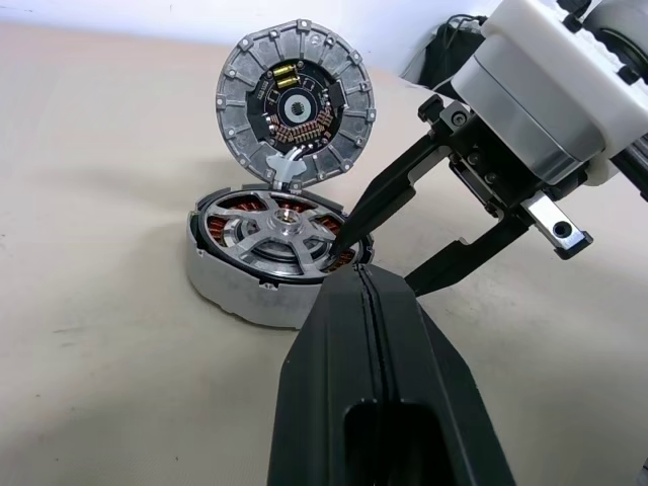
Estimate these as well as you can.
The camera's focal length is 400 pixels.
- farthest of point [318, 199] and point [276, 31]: point [318, 199]
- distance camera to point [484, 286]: 251mm
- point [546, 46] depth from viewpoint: 108mm
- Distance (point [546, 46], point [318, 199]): 145mm
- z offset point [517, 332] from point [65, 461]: 102mm
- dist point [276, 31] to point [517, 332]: 209mm
